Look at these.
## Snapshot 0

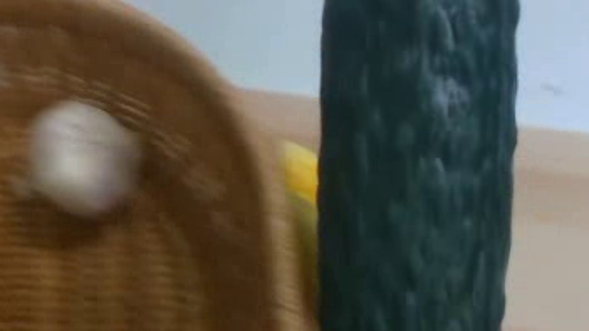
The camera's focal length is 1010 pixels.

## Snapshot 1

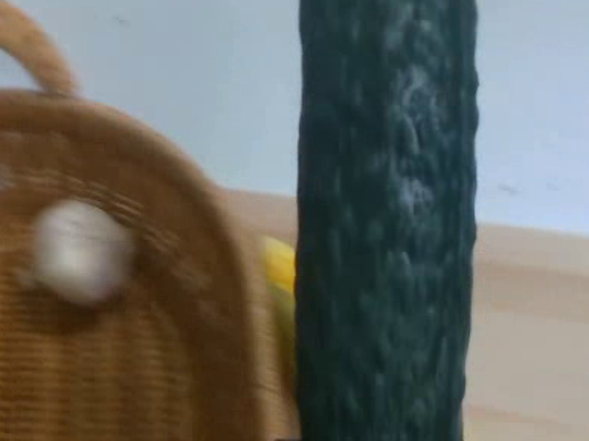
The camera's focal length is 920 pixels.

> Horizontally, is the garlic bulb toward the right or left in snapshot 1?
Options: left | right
left
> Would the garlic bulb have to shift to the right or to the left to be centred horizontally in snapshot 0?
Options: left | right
right
